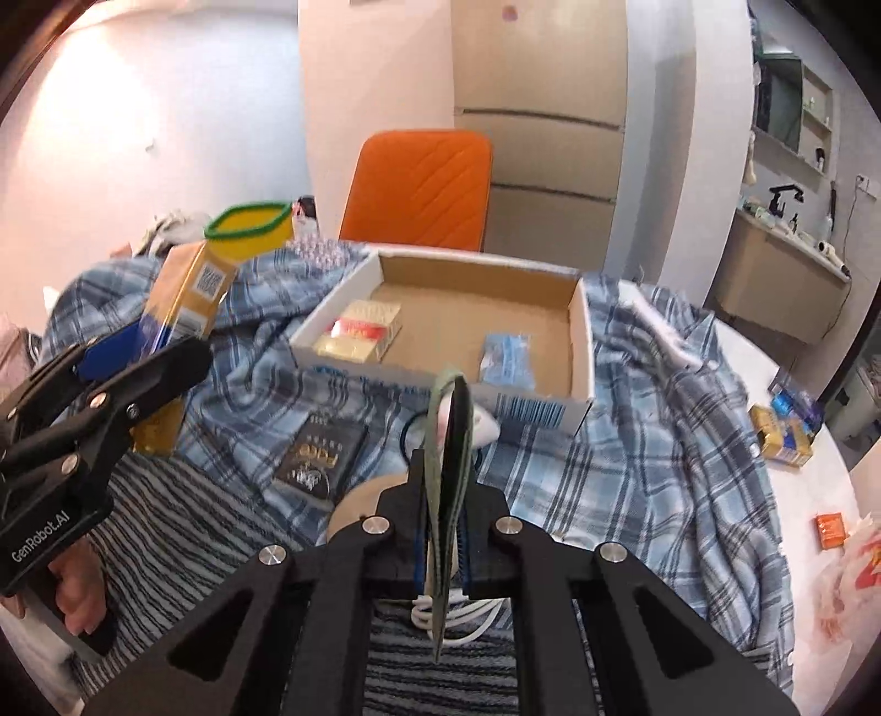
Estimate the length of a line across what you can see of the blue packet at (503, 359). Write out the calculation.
True size ≈ 3.8 cm
Edges: (482, 356), (530, 363)
Size in the image = √((530 - 482)² + (363 - 356)²) = 49 px
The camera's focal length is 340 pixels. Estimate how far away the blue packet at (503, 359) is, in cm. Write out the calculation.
Distance from the camera = focal length × true size / size in the image = 340 × 3.8 / 49 = 26.4 cm
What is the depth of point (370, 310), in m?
0.319
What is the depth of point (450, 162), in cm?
55.9
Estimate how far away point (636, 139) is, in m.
1.033
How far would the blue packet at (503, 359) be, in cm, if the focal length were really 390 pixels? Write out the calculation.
Distance from the camera = focal length × true size / size in the image = 390 × 3.8 / 49 = 30.2 cm
